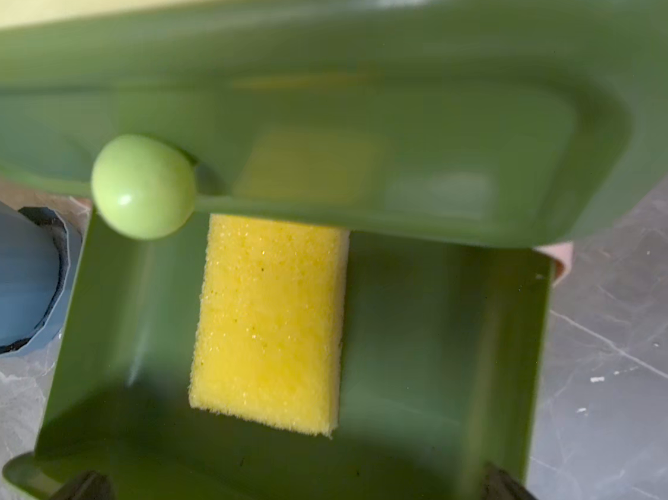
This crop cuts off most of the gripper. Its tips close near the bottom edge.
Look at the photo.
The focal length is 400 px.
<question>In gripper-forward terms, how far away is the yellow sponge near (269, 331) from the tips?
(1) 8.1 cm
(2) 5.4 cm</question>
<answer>(1) 8.1 cm</answer>
